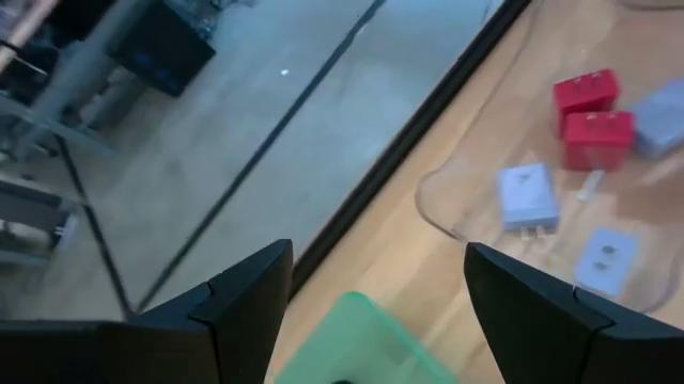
[request] Turning the camera which way, right or left, would fail to move the red block located at [596, 132] toward the centre of the frame?
[reply] Left.
[request] If this photo were cropped to just its left half, would most of the red block located at [596, 132] survive the crop?
[reply] No.
[request] Which is nearer to bumping into the top border of the picture: the red block located at [596, 132] or the blue block located at [530, 211]?
[reply] The red block.
